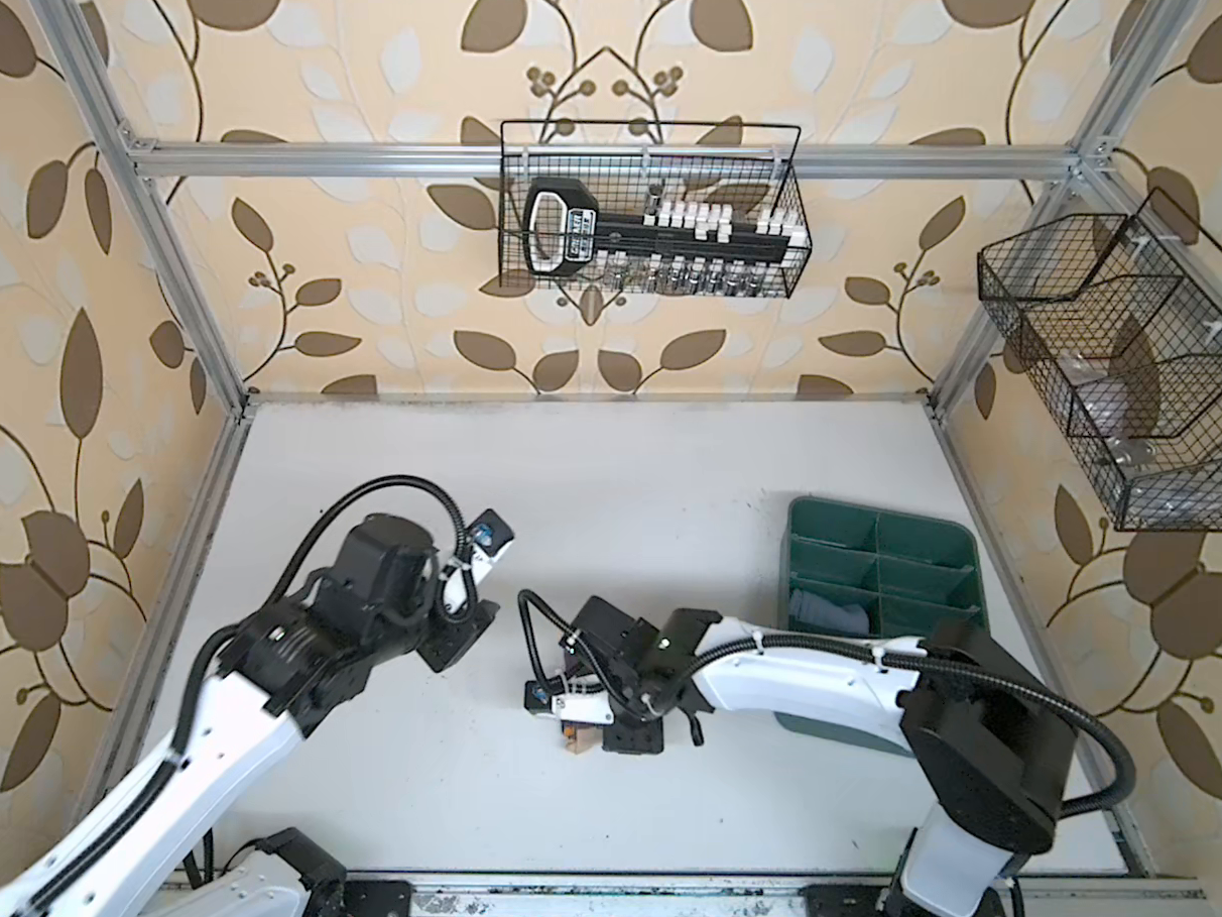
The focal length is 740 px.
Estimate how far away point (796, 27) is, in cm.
83.0
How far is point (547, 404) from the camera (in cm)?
123.6
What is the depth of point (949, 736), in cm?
44.9
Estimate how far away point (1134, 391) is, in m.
0.804
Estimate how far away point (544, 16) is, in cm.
82.3
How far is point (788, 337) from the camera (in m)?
1.170
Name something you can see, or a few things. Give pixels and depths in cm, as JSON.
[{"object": "black socket set holder", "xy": [671, 243], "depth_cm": 84.3}]
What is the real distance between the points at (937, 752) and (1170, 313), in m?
0.628
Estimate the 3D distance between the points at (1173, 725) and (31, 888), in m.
1.057
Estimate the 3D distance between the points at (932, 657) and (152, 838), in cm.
49.6
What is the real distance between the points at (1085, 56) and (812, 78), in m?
0.305
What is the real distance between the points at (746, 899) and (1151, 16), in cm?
104.1
